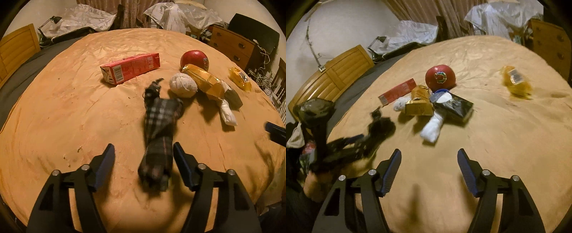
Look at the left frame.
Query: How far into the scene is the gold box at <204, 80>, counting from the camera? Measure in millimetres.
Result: It's roughly 157 mm from the lens.
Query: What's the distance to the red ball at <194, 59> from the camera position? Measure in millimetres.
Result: The camera is 202 mm from the red ball at <194, 59>.
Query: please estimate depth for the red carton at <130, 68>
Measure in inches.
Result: Roughly 7.9 in from the viewpoint.
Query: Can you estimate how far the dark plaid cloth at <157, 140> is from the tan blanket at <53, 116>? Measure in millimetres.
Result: Just about 187 mm.
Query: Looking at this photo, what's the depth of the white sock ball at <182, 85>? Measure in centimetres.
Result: 15.6 cm from the camera.
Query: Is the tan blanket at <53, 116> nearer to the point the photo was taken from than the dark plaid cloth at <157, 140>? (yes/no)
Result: No.
